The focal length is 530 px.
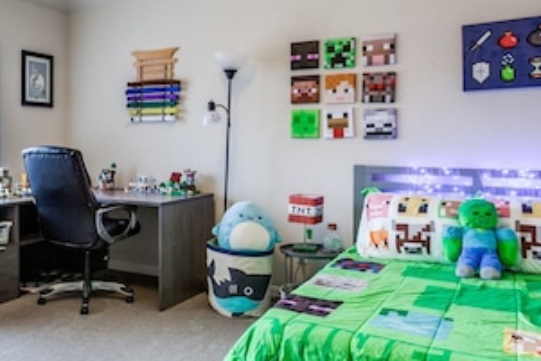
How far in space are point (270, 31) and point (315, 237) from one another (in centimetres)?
157

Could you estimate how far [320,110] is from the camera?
398 cm

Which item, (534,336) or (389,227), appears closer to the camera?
(534,336)

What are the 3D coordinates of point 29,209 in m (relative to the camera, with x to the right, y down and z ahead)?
(-2.03, 0.25, 4.22)

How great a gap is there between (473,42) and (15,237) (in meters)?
3.33

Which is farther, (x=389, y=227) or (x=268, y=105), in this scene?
(x=268, y=105)

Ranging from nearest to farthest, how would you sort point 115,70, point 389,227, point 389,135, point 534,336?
1. point 534,336
2. point 389,227
3. point 389,135
4. point 115,70

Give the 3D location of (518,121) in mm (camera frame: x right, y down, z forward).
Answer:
(1433, -369, 3586)

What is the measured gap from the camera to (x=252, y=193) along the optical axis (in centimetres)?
423

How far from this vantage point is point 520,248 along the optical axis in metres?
3.07

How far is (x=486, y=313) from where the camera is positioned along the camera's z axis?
2.34m

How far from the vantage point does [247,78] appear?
4184 mm

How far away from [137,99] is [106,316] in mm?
1913

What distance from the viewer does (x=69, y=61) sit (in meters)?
4.75

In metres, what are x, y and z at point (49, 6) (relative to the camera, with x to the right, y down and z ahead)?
(-1.98, -1.57, 4.45)

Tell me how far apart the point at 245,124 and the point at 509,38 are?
1.78 meters

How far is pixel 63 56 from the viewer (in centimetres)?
470

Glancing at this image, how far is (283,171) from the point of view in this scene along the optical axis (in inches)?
163

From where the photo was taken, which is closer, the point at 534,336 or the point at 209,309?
the point at 534,336

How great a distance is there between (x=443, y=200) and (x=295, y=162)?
112 cm

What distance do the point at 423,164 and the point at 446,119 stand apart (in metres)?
0.32

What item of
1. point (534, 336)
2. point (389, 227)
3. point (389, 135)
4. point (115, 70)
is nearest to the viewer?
point (534, 336)

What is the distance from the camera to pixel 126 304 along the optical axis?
3.79 m
